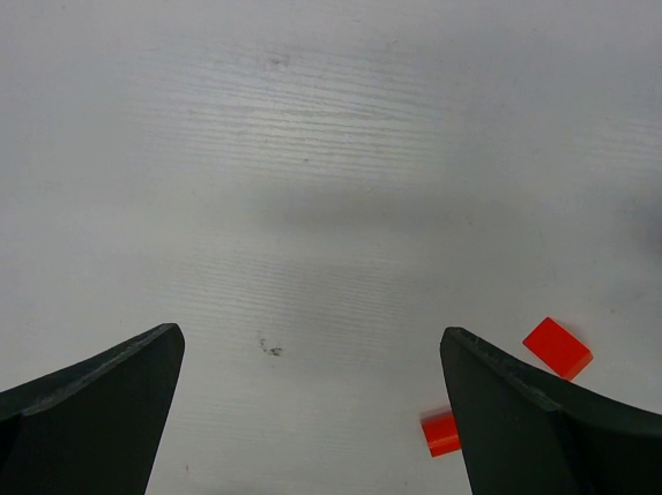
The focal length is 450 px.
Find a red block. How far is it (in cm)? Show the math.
Position in the image: (552, 343)
Opposite edges: (535, 329), (581, 369)
Span in the image = sqrt((581 - 535)^2 + (369 - 329)^2) = 61 px
Physical span ≈ 3.9 cm
Distance from the camera = focal length * physical span / span in the image = 450 * 3.9 / 61 = 28.8 cm
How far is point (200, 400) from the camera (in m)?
0.323
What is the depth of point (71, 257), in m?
0.298
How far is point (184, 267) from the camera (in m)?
0.299
